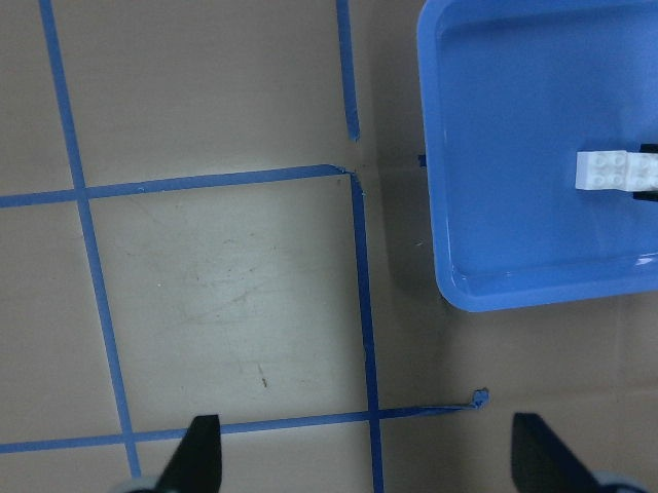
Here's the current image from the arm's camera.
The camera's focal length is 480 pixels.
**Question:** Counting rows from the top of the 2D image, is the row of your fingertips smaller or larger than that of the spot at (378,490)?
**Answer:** The row number is smaller for the fingertips.

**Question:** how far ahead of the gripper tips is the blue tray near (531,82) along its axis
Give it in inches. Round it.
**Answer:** Something like 10 inches.

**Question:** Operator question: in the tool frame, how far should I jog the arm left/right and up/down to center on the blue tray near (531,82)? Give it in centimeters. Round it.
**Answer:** The gripper should go 15 centimeters to the right and 17 centimeters up.

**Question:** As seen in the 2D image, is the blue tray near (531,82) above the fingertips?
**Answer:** Yes.

